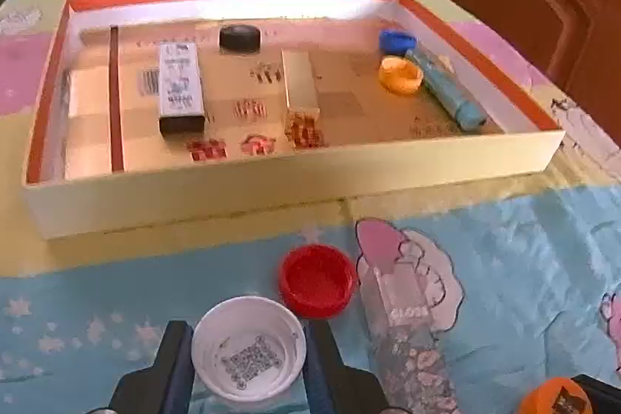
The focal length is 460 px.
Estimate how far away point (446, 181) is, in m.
0.230
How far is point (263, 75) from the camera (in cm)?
28.3
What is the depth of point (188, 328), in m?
0.116
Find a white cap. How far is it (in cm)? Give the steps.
Pixel: (248, 341)
Opposite edges: (249, 295), (249, 402)
Size in pixels = 402 - 295 = 107 px
Real size ≈ 2.9 cm
Distance from the camera = focal length · real size / size in pixels = 460 · 2.9 / 107 = 12.5 cm
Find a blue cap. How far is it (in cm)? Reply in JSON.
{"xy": [392, 41], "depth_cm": 31.4}
